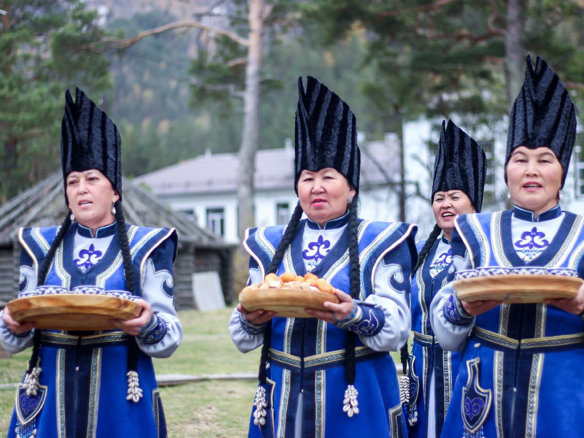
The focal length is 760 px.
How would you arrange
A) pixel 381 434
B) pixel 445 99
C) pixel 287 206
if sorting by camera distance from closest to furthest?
pixel 381 434, pixel 445 99, pixel 287 206

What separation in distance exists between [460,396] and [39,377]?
1.99m

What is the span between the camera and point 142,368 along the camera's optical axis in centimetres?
369

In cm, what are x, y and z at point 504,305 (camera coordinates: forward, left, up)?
(341, -95, -39)

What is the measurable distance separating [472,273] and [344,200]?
2.53 ft

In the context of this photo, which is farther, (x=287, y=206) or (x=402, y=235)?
(x=287, y=206)

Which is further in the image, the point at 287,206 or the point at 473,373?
the point at 287,206

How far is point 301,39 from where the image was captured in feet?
75.5

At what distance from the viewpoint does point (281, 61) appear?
172 feet

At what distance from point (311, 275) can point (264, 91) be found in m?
22.5

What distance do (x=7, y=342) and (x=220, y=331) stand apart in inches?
478

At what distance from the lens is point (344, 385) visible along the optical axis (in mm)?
3416

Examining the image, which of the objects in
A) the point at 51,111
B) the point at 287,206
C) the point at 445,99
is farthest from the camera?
the point at 287,206

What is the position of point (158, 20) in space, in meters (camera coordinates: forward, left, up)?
(40.62, 7.12, 10.55)

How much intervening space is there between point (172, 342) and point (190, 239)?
1846cm

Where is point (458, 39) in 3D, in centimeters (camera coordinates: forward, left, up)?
(2026, -444, 477)

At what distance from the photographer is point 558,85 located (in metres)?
3.62

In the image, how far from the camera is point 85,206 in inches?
149

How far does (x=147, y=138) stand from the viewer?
189ft

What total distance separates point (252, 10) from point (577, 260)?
70.0 feet

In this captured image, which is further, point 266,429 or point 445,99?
point 445,99

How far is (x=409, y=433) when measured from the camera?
4.90 meters

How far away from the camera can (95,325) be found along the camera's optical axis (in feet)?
11.1
